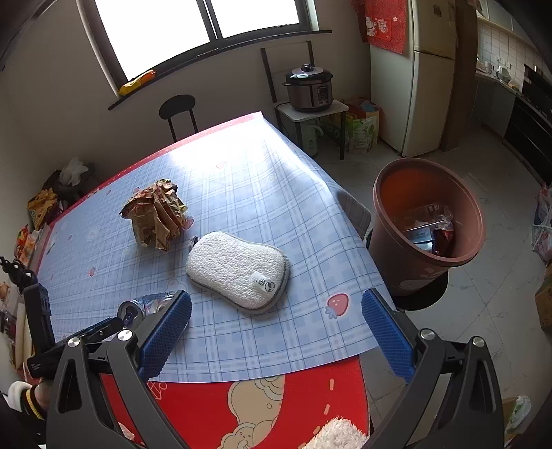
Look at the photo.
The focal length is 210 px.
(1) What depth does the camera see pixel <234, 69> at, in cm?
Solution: About 105.9 cm
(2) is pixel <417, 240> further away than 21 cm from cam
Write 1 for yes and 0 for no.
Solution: 1
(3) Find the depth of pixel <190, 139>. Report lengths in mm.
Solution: About 578 mm
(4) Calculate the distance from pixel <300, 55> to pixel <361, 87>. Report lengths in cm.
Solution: About 60.9 cm
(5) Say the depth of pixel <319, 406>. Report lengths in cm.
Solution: About 16.8 cm
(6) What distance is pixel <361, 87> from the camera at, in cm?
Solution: About 137.0 cm
